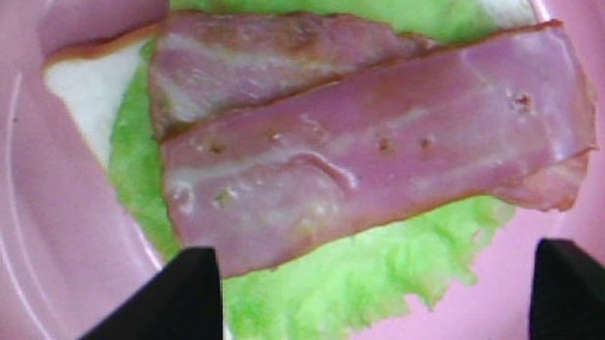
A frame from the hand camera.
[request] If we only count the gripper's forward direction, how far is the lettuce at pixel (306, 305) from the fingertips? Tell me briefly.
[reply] 6.4 cm from the fingertips.
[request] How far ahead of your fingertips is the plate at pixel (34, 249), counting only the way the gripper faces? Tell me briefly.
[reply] About 6.2 cm along the axis.
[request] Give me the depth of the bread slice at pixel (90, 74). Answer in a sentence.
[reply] The bread slice at pixel (90, 74) sits about 17.1 cm away.
